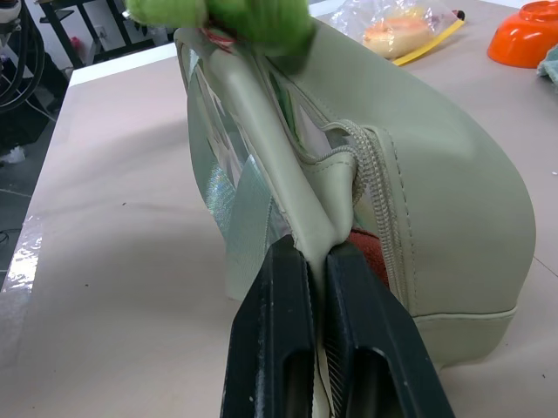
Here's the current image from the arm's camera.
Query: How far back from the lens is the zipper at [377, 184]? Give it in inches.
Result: 4 inches
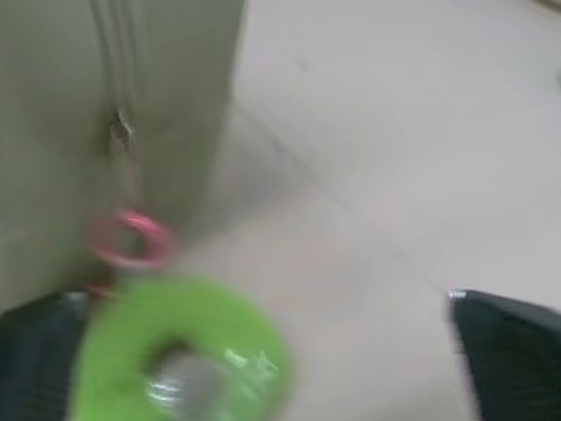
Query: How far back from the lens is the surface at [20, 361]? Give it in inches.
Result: 3 inches
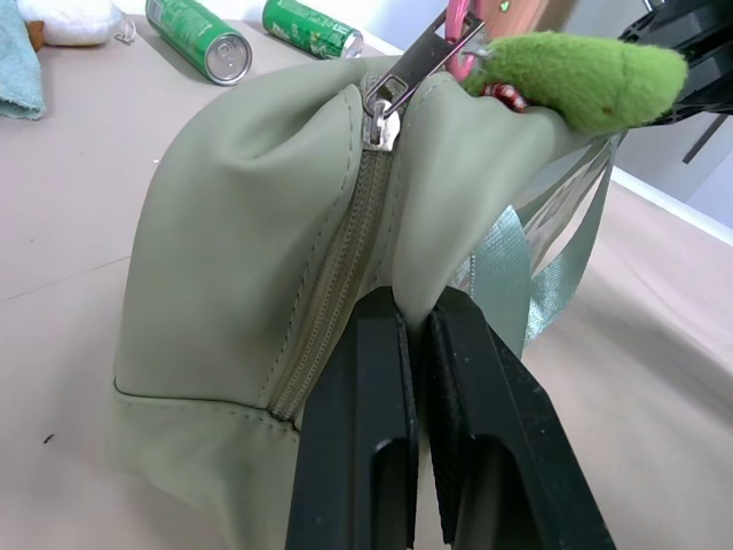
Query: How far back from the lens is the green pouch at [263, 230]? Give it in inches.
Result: 4 inches
